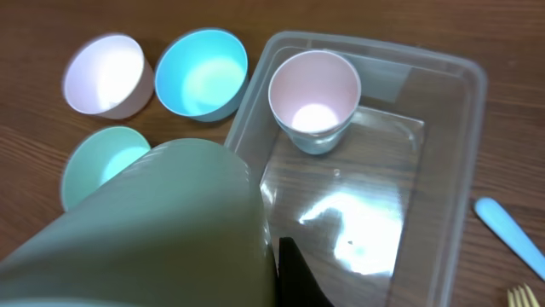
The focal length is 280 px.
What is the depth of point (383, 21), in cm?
35.9
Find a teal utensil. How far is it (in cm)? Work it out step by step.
Pixel: (490, 211)
Endpoints: (507, 244), (521, 229)
Span in the image = √((521 - 507)² + (244 - 229)²) = 21 px
Real span ≈ 1.9 cm
Distance from the camera = focal length · real span / span in the image = 280 · 1.9 / 21 = 25.3 cm
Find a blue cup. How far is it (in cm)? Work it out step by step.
Pixel: (201, 75)
Endpoints: (156, 75), (246, 75)
Span in the image = 246 - 156 = 90 px
Real span ≈ 11.5 cm
Distance from the camera = focal length · real span / span in the image = 280 · 11.5 / 90 = 35.8 cm
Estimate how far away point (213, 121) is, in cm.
35.9
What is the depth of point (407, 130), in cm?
31.0
